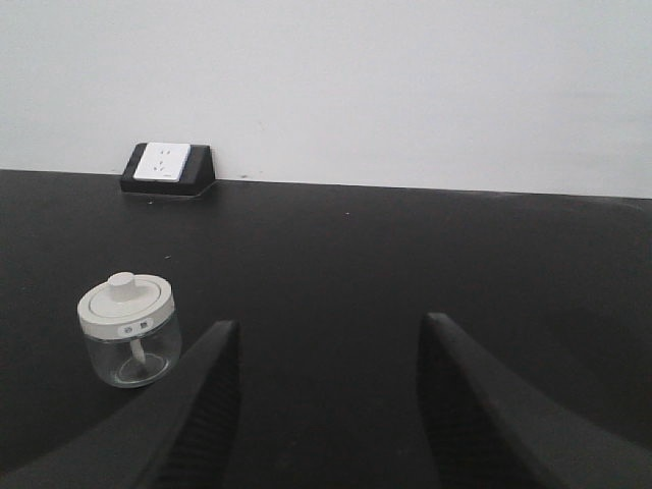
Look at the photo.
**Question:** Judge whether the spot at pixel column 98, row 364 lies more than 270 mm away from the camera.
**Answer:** Yes

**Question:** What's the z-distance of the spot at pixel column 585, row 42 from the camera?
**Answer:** 750 mm

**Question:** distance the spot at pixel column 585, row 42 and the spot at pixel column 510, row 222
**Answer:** 286 mm

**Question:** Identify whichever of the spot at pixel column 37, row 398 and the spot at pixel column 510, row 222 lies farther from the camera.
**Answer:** The spot at pixel column 510, row 222

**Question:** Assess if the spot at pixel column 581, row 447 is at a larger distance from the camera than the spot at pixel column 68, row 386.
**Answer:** No

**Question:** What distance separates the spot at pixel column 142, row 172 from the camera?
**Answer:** 912 mm

